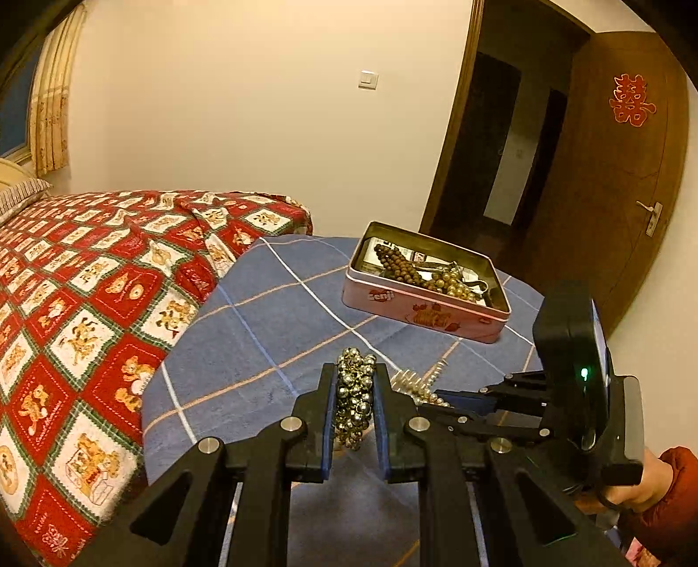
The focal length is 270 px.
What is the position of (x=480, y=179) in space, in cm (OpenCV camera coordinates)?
(151.2, -122.6, 272.1)

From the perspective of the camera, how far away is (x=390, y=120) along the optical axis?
1.192 metres

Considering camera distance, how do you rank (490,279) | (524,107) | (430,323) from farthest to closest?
1. (524,107)
2. (490,279)
3. (430,323)

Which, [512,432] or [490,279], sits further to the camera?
[490,279]

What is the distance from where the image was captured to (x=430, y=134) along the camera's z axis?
3.946ft

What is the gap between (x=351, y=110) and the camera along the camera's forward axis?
3.883ft

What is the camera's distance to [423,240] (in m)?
0.404

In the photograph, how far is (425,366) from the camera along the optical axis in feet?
0.828

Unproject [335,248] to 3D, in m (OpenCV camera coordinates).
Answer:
(-0.021, -0.053, 0.408)

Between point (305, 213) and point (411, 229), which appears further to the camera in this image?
point (411, 229)

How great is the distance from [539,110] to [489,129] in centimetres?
78.7

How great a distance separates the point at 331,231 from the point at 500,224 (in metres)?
2.509

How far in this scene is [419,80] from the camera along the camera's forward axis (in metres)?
1.050

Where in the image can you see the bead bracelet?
(355,397)

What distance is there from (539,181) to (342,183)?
2724 millimetres

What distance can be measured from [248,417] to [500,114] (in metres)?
3.400

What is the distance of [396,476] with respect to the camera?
0.060 m

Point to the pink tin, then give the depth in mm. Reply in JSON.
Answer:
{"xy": [437, 307], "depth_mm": 284}

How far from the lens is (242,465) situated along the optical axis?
0.059 meters
